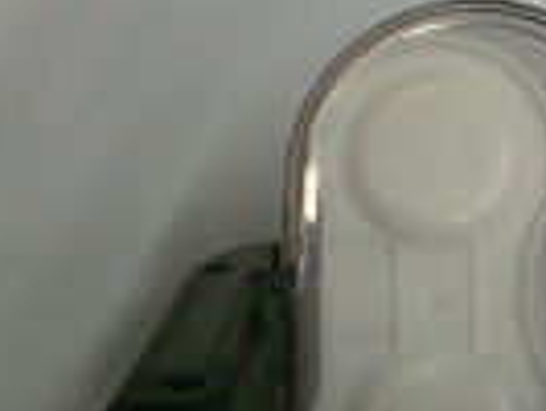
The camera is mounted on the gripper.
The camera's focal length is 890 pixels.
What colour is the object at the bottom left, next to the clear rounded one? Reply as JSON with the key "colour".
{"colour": "dark green"}
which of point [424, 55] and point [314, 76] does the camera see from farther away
point [314, 76]
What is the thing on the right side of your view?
It is a clear plastic case with a rounded end and pale round shapes inside.
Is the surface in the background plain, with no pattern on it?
Yes, it's plain.
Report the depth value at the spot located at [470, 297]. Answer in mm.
79 millimetres
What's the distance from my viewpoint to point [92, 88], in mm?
160 millimetres
